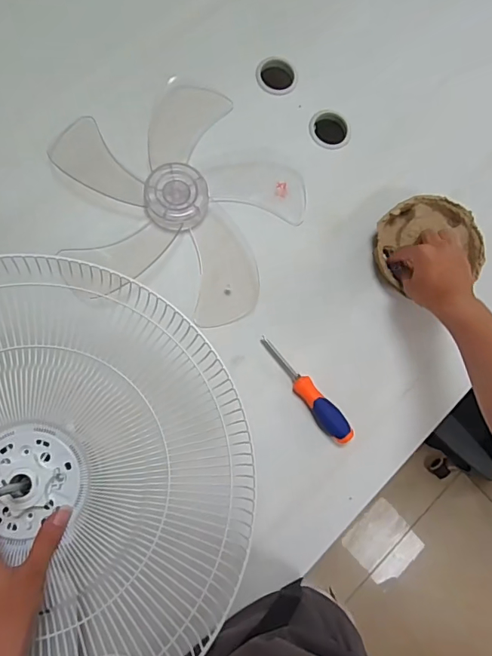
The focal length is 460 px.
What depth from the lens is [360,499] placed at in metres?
0.636

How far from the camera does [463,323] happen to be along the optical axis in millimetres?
514

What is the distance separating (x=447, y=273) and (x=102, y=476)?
45.9 centimetres

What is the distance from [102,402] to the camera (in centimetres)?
47.5

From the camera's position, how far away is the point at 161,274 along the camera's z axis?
2.103 feet

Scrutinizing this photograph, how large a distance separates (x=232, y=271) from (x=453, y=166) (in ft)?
1.367

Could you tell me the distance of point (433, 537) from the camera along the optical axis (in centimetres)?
139.9

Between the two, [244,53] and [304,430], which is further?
[244,53]

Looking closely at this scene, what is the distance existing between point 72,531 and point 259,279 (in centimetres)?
39.4

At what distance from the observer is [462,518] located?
1.348m

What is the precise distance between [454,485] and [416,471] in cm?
10.9

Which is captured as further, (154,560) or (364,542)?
(364,542)

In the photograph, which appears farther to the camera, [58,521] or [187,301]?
[187,301]

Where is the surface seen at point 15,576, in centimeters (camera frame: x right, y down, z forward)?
(-19.7, 21.3, 39.2)

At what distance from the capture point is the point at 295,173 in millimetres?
705

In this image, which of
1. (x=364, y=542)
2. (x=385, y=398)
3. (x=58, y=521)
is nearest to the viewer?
(x=58, y=521)

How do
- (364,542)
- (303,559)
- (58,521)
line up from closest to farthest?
(58,521) → (303,559) → (364,542)

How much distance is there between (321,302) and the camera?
683 millimetres

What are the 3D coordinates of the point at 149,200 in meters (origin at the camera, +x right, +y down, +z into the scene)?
(-0.136, -0.180, 0.646)

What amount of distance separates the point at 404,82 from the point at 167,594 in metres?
0.791

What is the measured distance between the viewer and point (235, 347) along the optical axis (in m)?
0.653

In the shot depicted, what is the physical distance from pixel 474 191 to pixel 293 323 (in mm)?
388

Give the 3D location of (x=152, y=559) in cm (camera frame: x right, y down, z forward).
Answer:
(-9.2, 22.8, 45.1)
